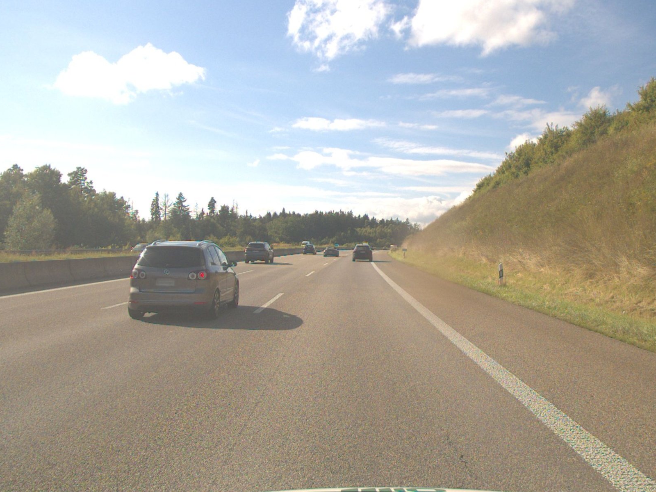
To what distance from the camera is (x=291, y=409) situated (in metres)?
6.30

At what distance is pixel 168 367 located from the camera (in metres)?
8.35

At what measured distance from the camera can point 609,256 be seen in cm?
2082

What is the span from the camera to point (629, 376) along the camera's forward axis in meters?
7.86

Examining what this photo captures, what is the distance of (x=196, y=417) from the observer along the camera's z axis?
5987 millimetres

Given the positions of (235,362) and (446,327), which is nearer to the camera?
(235,362)

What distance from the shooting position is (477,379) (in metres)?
7.70

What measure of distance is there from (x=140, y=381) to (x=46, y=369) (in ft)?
4.96

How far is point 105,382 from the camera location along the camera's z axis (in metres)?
7.51

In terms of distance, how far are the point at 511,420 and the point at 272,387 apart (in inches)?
101

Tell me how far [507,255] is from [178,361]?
27791 mm

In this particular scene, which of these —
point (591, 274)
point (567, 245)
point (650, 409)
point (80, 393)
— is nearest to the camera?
point (650, 409)

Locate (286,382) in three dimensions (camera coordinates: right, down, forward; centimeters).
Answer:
(-47, 147, 750)

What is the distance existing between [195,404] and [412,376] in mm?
2674

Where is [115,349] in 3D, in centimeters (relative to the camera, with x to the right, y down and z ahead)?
(-308, 144, 979)

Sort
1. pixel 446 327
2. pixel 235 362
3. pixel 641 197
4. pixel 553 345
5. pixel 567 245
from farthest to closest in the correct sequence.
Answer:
pixel 641 197 → pixel 567 245 → pixel 446 327 → pixel 553 345 → pixel 235 362

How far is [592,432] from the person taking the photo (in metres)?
5.47

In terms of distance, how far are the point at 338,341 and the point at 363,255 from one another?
52127mm

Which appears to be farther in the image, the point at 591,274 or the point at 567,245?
the point at 567,245

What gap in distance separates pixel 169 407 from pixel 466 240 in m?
48.1

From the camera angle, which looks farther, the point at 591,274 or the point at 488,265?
the point at 488,265

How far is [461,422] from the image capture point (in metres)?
5.81

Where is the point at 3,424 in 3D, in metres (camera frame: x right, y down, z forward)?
(-2.74, 1.44, 5.73)
